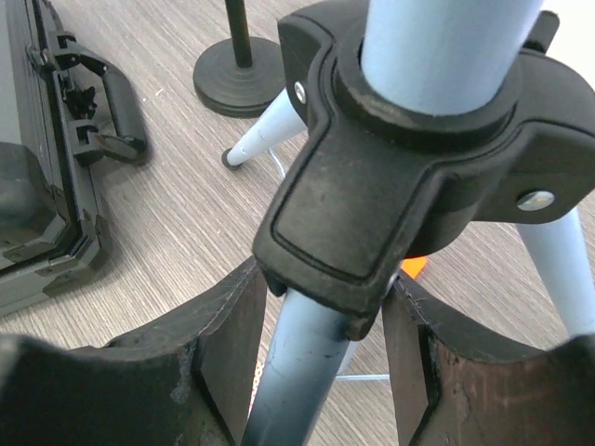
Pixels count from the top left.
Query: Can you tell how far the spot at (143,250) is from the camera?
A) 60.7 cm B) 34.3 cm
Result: B
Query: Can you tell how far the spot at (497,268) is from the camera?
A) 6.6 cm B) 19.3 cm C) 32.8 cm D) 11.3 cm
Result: C
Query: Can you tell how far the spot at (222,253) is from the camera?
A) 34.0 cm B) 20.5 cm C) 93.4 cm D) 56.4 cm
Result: A
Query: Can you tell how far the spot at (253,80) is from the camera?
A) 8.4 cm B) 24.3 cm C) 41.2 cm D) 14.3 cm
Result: C
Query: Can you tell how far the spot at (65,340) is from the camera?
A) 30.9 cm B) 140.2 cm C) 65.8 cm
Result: A
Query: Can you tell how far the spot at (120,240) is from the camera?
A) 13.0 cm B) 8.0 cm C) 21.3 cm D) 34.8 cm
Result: D
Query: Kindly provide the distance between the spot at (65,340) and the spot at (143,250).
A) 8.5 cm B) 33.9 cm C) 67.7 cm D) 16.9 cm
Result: A
